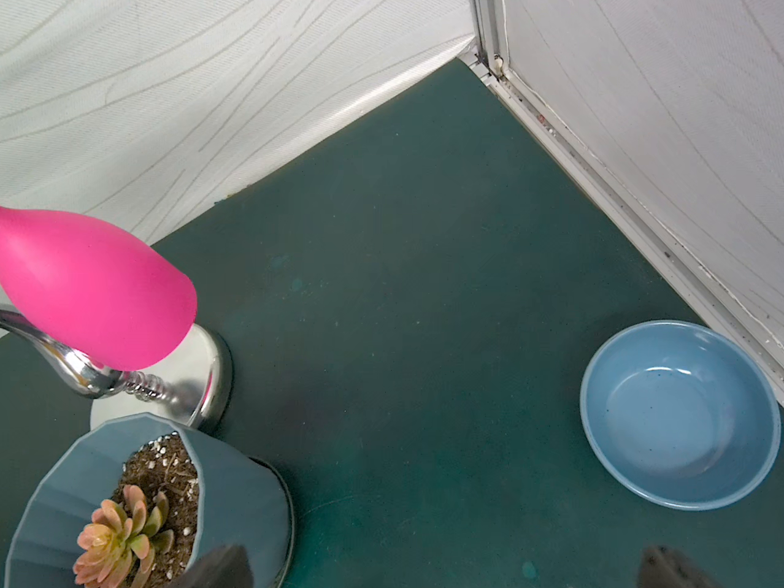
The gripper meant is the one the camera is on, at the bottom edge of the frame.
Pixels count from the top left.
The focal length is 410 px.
Prompt: Does the end effector have to travel left to line up with the blue bowl at pixel (681, 421)?
[A] No
[B] Yes
Response: A

Prompt: Does the end effector have to travel left to line up with the green succulent?
[A] Yes
[B] No
Response: A

